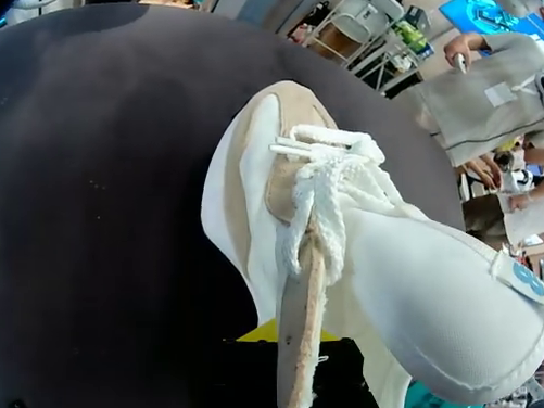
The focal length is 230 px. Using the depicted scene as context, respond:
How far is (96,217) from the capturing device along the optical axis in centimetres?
15.6

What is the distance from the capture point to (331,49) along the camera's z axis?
1.604 metres

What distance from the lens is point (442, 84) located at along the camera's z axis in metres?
0.579

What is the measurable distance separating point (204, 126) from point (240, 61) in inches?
5.39

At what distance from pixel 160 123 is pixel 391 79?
7.318 feet

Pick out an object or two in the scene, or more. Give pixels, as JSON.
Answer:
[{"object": "shoe", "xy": [424, 279]}]

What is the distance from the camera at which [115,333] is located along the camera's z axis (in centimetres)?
13.5

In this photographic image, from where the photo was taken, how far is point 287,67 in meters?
0.327

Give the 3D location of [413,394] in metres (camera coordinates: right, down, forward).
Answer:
(0.237, 0.320, 0.232)

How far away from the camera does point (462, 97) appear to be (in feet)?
1.725

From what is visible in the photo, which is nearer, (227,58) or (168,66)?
(168,66)

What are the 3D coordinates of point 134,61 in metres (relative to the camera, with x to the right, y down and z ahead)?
(-0.174, -0.183, 0.207)

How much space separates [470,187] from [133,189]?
338.3 cm

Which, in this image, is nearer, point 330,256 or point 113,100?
point 330,256

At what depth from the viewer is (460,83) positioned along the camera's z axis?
19.82 inches

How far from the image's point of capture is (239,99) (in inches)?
10.32

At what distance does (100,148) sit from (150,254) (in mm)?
116

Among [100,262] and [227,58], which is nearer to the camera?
[100,262]
